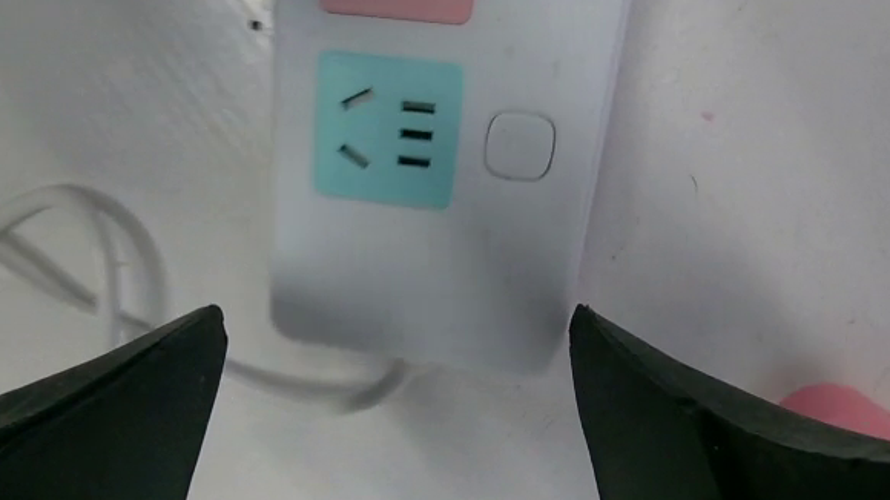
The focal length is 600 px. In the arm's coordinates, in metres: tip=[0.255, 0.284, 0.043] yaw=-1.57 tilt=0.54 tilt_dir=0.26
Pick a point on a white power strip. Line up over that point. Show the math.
White power strip: pixel (439, 141)
Going straight down, the gripper lands at: (398, 311)
Gap right in the image ~ 0.010 m
Gap up in the image ~ 0.043 m
Image right, in the arm's axes = (cos(yaw), sin(yaw)) = (cos(-1.57), sin(-1.57)) = (0.001, -1.000)
Image up, in the arm's axes = (-sin(yaw), cos(yaw)) = (1.000, 0.001)
Move = gap right * image right + gap up * image up = 0.010 * (0.001, -1.000) + 0.043 * (1.000, 0.001) = (0.043, -0.010) m
Target = tip + move = (0.255, 0.284) + (0.043, -0.010) = (0.298, 0.274) m
Length of the move = sqrt(0.043**2 + (-0.010)**2) = 0.044 m
Lined up before moving (within 0.02 m)? 0.044 >= 0.02, so no
